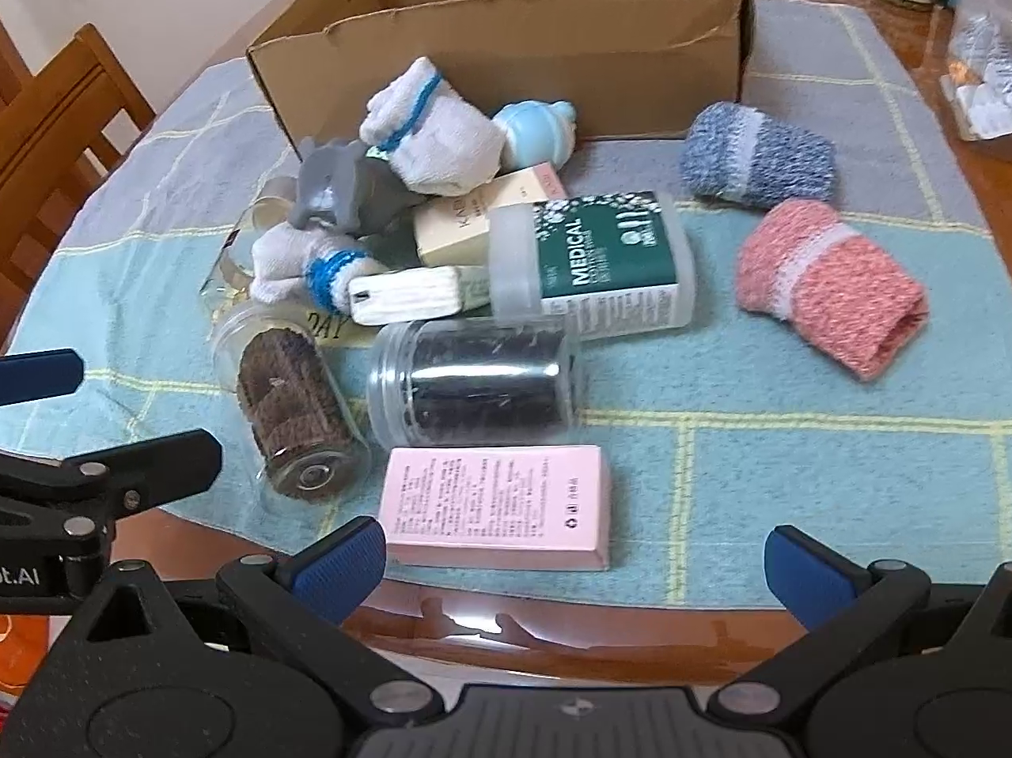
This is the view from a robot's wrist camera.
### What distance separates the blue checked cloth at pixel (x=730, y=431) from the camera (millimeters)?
227 mm or so.

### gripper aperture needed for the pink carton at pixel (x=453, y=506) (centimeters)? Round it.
I'd say 4 cm.

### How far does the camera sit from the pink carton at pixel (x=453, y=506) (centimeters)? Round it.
That's 19 cm.

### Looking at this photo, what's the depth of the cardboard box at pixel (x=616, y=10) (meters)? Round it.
Maybe 0.25 m.

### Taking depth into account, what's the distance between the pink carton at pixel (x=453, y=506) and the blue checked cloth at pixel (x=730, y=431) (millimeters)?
I'd say 110 mm.

